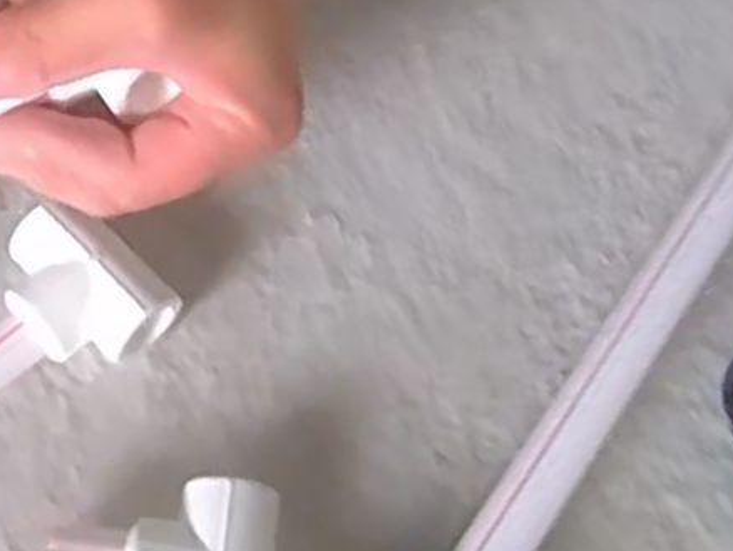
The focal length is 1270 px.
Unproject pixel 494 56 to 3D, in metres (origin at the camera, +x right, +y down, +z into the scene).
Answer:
(0.048, -0.084, 0.491)

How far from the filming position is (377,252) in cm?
44.8

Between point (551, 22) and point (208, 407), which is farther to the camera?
point (551, 22)

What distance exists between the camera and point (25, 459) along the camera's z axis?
0.400 m

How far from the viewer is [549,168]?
1.547ft

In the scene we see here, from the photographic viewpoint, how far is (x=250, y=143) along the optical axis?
369 mm

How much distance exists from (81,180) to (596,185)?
19.5 cm

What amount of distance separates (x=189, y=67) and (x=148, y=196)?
0.046m

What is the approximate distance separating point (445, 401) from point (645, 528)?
0.074m

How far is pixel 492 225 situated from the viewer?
0.458m

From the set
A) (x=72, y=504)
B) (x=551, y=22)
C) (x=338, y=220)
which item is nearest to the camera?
(x=72, y=504)

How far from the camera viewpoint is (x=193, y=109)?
363 mm

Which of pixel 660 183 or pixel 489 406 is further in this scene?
pixel 660 183

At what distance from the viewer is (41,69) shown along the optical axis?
346mm

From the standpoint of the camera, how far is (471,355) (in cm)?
43.5

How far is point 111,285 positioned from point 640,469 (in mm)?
180

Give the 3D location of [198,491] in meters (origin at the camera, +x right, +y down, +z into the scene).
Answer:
(-0.050, 0.064, 0.378)

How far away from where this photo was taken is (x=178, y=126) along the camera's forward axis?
1.190ft

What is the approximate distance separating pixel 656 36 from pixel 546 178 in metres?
0.080

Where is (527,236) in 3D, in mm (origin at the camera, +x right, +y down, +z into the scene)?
(56, -14, 457)

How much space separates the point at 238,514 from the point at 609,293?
159mm

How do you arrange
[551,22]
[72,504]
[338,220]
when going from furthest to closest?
[551,22], [338,220], [72,504]

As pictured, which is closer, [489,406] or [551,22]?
[489,406]
